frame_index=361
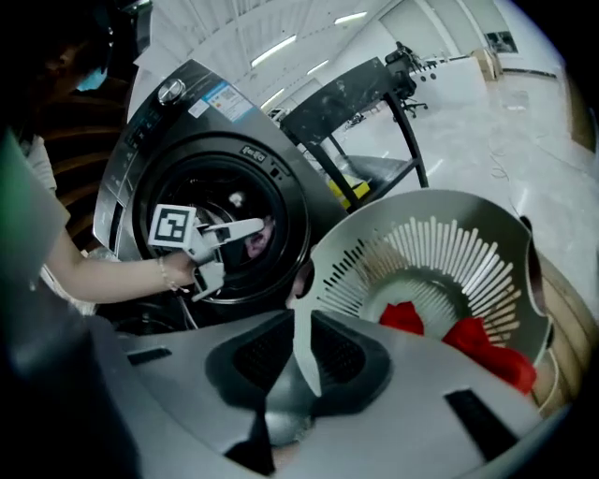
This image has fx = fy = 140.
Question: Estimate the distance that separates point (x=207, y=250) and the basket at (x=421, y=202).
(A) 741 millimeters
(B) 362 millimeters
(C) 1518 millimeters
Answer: (B) 362 millimeters

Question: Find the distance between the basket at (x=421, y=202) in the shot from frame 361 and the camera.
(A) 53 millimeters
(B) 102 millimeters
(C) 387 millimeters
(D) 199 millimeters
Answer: (D) 199 millimeters

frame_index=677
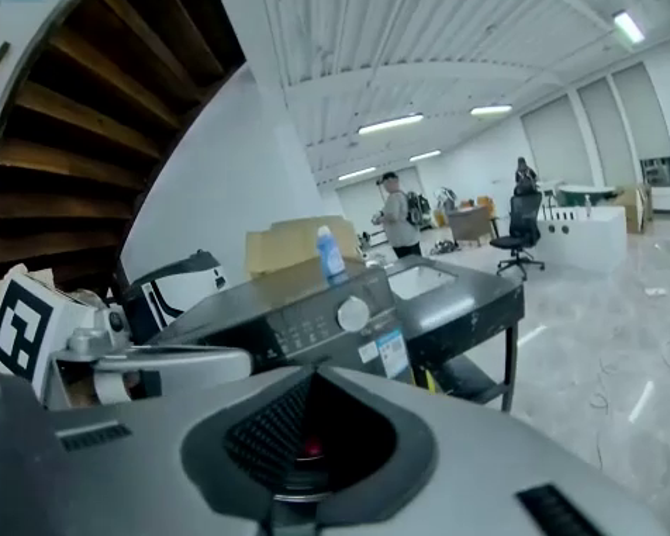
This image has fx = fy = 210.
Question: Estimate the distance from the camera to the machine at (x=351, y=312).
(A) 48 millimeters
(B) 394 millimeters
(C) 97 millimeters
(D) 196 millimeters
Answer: (B) 394 millimeters

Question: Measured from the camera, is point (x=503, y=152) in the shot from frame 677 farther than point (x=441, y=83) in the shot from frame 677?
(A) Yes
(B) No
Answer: (A) Yes

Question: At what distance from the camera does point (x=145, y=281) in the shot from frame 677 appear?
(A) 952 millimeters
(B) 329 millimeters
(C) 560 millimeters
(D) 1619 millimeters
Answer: (A) 952 millimeters

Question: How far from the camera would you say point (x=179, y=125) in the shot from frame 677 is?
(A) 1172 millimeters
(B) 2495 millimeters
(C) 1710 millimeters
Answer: (A) 1172 millimeters

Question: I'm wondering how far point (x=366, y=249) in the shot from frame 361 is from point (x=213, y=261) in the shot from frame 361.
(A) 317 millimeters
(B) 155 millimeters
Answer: (A) 317 millimeters

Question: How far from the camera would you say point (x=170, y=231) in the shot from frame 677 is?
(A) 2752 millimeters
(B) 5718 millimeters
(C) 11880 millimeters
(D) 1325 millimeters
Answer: (D) 1325 millimeters

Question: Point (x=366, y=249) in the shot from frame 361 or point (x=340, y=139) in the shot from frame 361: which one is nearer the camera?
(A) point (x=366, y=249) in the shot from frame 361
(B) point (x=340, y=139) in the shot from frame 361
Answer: (A) point (x=366, y=249) in the shot from frame 361

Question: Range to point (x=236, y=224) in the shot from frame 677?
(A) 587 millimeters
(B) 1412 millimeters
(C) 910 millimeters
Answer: (B) 1412 millimeters

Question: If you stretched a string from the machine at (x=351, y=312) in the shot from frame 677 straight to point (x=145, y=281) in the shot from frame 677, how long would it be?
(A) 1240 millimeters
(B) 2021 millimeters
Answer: (A) 1240 millimeters

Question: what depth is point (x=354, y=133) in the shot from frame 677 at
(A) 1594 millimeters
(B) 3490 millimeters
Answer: (B) 3490 millimeters

